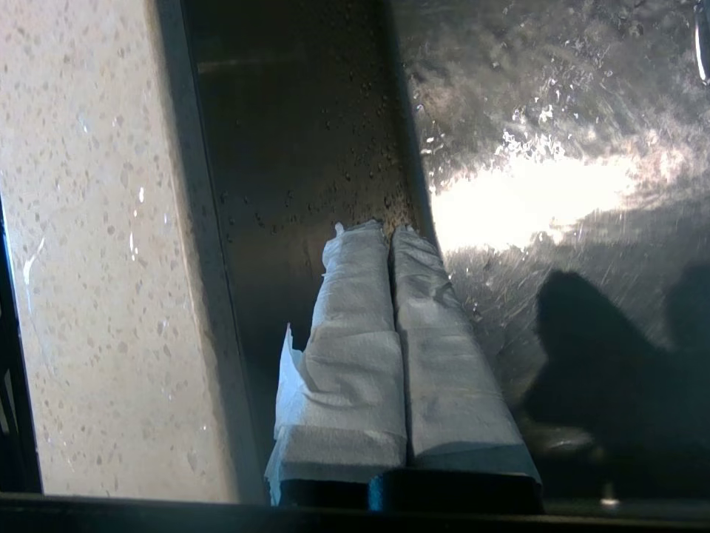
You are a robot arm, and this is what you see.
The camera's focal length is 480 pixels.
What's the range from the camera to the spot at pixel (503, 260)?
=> Roughly 32.4 centimeters.
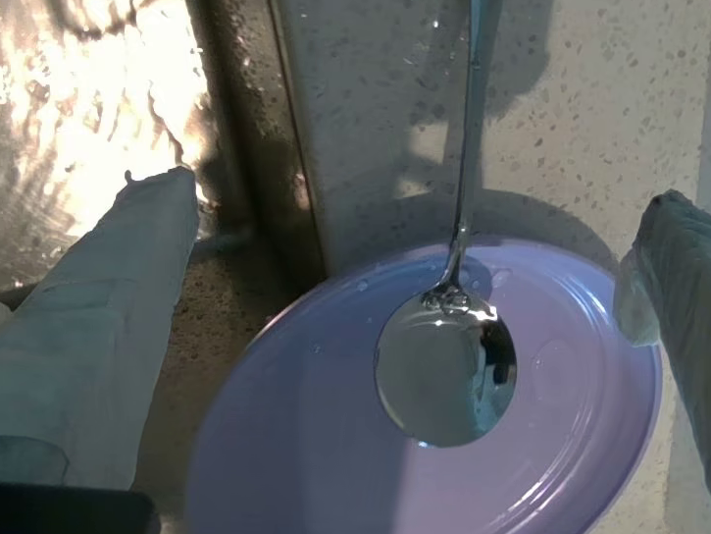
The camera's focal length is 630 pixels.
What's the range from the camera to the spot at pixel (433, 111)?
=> Roughly 21.9 centimeters.
